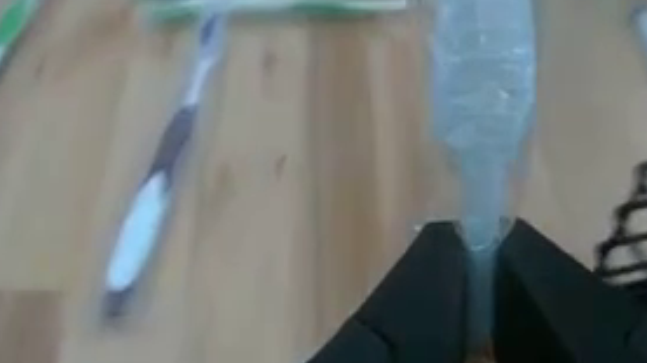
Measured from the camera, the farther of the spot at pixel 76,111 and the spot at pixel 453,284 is the spot at pixel 76,111.
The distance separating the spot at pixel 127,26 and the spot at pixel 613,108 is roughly 28.0 cm.
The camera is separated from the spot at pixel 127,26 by 44.0 cm.
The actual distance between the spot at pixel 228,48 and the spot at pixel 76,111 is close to 9.0 cm.
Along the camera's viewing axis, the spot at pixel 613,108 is 41.6 cm out.
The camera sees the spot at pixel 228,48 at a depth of 43.3 cm.
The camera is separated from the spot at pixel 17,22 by 43.2 cm.
